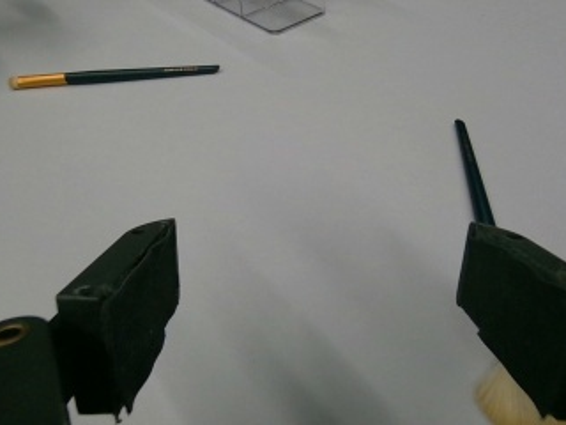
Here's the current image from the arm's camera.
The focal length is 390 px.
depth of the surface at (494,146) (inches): 8.3
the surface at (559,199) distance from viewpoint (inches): 7.3
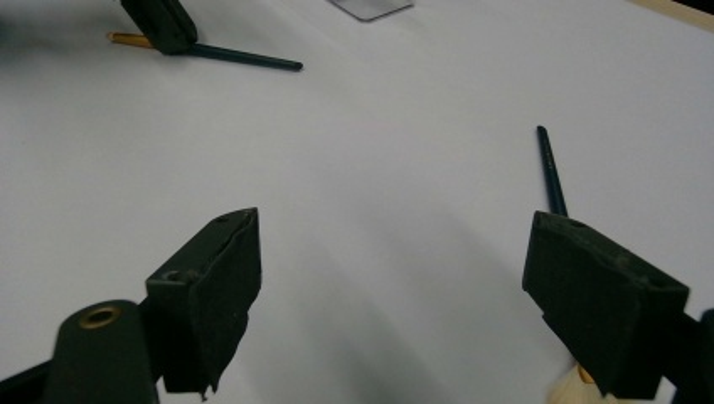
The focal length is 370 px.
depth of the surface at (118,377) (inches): 1.9
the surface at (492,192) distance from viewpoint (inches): 7.5
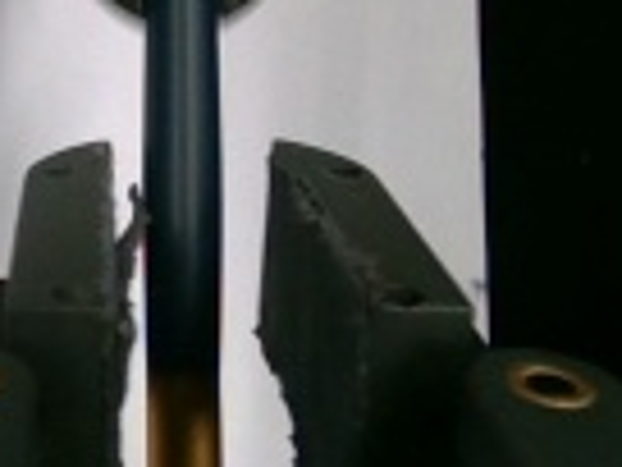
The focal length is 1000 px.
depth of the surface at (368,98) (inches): 8.0
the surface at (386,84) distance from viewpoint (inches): 8.1
